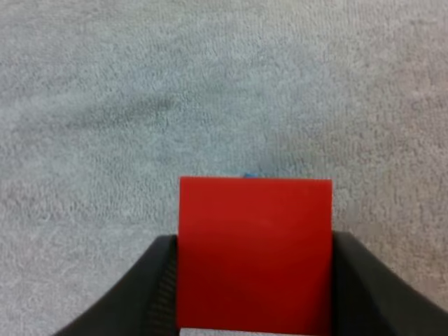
Not the pixel distance, the real one: how far is the surface at [109, 313] from the small red cube at [255, 245]? Measure in m. Tell me briefly.

Estimated: 0.048 metres.

What's the spatial distance between the surface at [304, 226] and the surface at [20, 178]? Measure in m. Tell me briefly.

My estimate is 0.194 metres.

Find the distance between the small red cube at [255, 245] and the camera. Measure in m. Tell me briefly.

Somewhere near 0.119 metres.

Which is further into the scene, the surface at [109, 313] or the surface at [304, 226]? Tell me briefly.

The surface at [304, 226] is deeper.

What's the straight distance from the surface at [2, 75] over to the surface at [255, 12]? Measure in m. Tell me briefly.

roughly 0.158 metres

